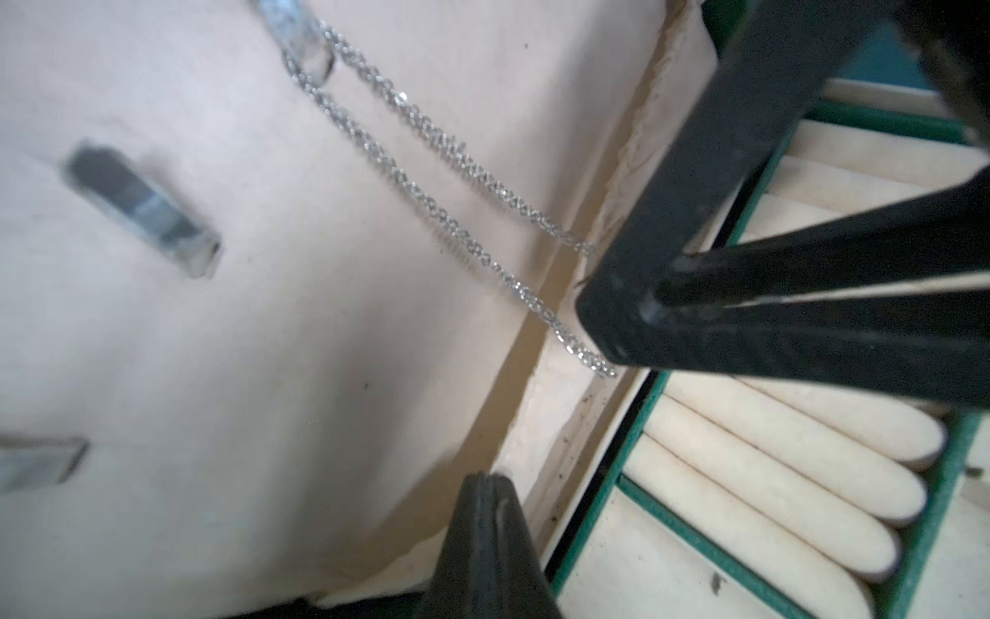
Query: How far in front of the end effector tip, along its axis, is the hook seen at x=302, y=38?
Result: 0.015 metres
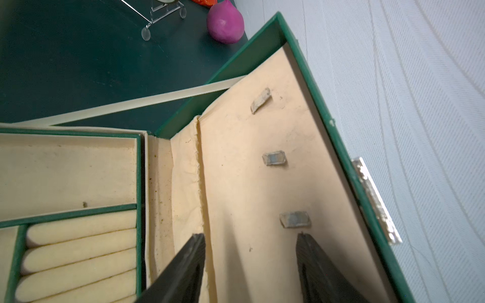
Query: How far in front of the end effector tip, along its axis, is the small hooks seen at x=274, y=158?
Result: 0.038 metres
